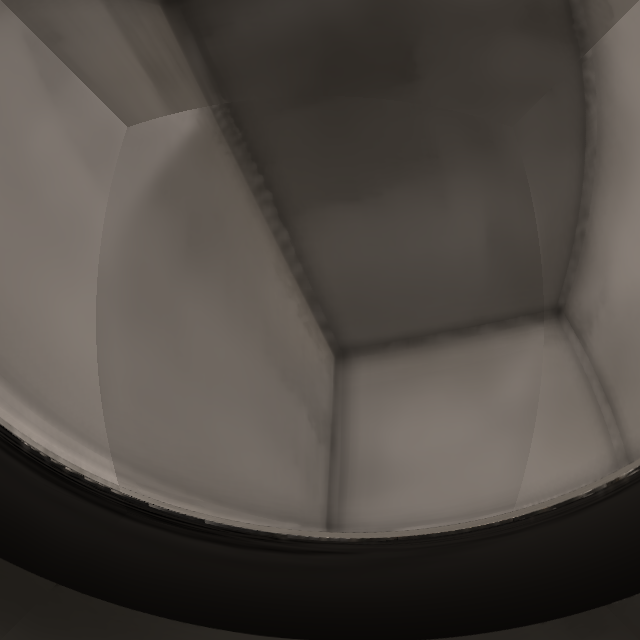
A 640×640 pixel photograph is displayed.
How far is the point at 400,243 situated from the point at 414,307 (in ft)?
0.372

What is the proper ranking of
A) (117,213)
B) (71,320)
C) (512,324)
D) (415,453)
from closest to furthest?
(71,320) → (117,213) → (415,453) → (512,324)

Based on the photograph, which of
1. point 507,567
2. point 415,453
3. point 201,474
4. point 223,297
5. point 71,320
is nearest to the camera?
point 507,567

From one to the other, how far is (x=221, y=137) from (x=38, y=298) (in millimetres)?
232

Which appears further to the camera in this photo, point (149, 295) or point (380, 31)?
point (380, 31)

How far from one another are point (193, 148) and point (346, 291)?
0.267m

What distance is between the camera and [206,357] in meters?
0.173

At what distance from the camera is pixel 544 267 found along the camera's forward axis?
32.5 centimetres

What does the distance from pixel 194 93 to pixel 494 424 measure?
0.513 m

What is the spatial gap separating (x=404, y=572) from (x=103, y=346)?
13.4 cm

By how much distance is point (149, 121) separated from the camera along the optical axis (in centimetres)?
13.5

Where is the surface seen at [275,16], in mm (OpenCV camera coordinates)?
(-40, -276, 151)

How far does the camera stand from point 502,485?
26.1cm

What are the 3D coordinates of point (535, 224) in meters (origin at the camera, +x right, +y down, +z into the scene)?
(0.279, -0.124, 0.281)

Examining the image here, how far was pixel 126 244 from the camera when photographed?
0.121 metres

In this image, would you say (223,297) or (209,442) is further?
(223,297)

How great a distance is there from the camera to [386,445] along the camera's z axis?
1.178 feet

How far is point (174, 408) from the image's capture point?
0.448ft

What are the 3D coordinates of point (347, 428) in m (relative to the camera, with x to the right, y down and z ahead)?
(0.040, 0.159, 0.397)

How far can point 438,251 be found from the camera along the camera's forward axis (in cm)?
33.2

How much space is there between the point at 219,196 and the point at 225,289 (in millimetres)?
83

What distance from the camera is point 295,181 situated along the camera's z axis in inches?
11.10

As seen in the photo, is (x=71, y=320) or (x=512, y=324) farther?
(x=512, y=324)
